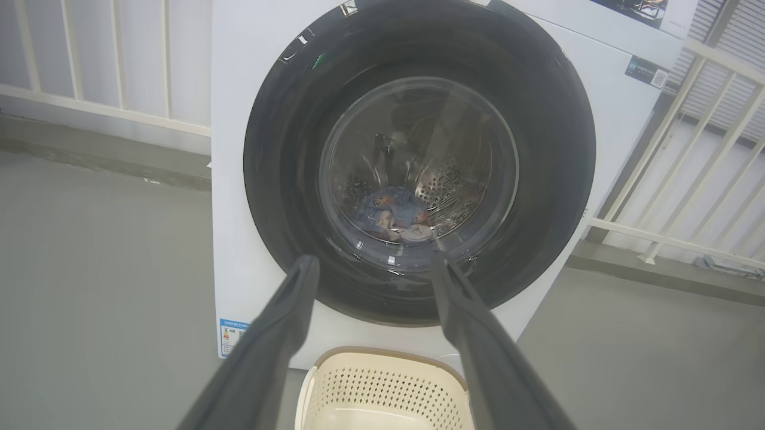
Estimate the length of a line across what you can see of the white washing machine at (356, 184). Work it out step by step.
Actual size ≈ 59.9 cm
Edges: (213, 184), (612, 184)
Size in the image = 612 − 213 = 399 px
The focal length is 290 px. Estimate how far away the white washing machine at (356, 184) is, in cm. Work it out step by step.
Depth = focal length × actual size ÷ size in the image = 290 × 59.9 ÷ 399 = 43.5 cm
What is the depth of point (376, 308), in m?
0.494
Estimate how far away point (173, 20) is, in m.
1.003
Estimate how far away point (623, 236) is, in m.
1.434
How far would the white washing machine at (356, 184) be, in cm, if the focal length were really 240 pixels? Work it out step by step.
Depth = focal length × actual size ÷ size in the image = 240 × 59.9 ÷ 399 = 36.0 cm
